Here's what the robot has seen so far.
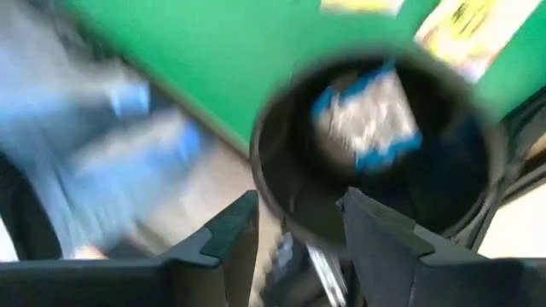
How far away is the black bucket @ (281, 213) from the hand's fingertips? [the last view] 0.141 m
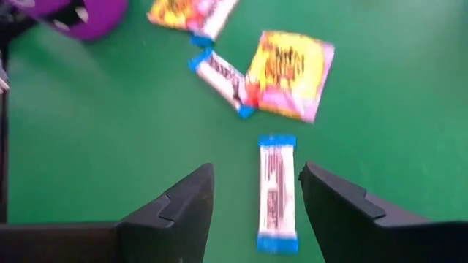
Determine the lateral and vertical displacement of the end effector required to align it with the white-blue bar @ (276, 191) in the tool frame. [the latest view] Right 0.021 m and down 0.060 m
